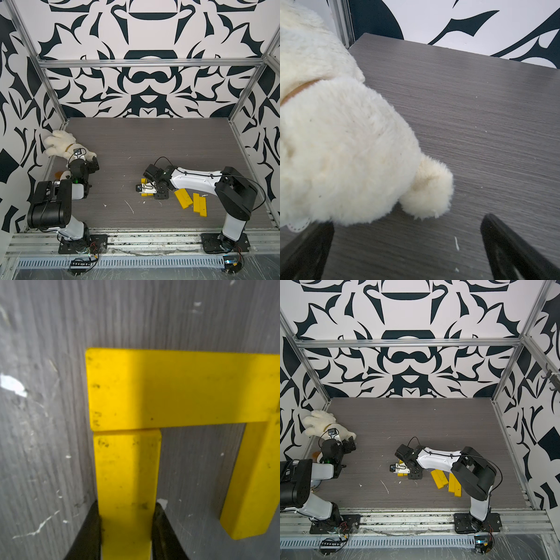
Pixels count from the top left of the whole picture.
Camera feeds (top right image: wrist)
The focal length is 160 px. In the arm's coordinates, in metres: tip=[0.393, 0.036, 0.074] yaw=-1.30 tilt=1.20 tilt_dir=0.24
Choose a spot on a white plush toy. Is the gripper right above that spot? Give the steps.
White plush toy: at (302, 135)
Spot straight below the gripper: (398, 243)
Gap right in the image ≈ -0.057 m
Gap up in the image ≈ 0.030 m
Image right, in the arm's axes = (cos(yaw), sin(yaw)) = (cos(-1.30), sin(-1.30)) = (0.267, -0.964)
Image up, in the arm's axes = (-sin(yaw), cos(yaw)) = (0.964, 0.267)
Move = gap right * image right + gap up * image up = -0.057 * (0.267, -0.964) + 0.030 * (0.964, 0.267) = (0.014, 0.063) m
New position = tip + move = (0.393, 0.036) + (0.014, 0.063) = (0.407, 0.099) m
Distance to move = sqrt(0.014^2 + 0.063^2) = 0.065 m
Lined up (within 0.02 m)? 0.065 >= 0.02, so no
